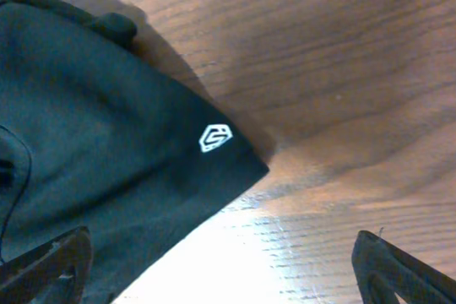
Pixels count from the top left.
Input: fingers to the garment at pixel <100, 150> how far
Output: Approximately 9 centimeters.
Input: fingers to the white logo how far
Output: Approximately 7 centimeters.
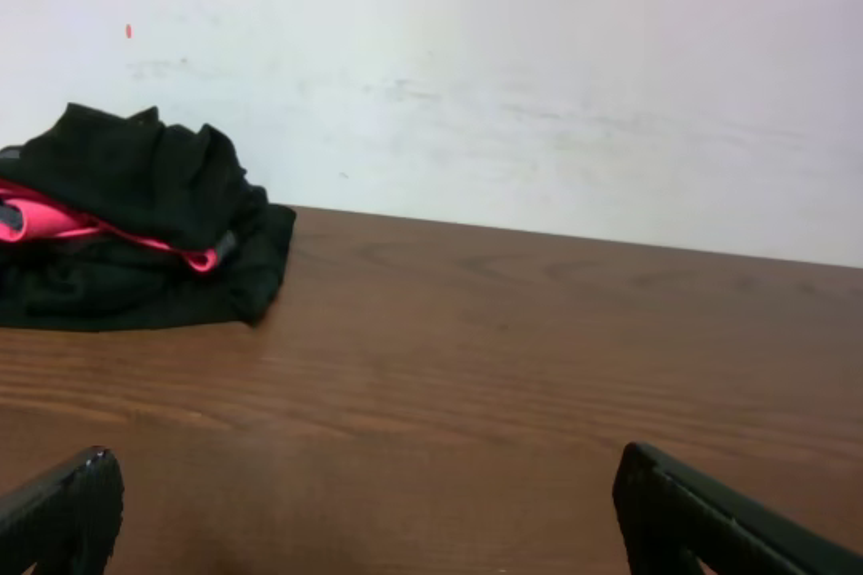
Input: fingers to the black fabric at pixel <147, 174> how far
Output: Approximately 33 centimeters.
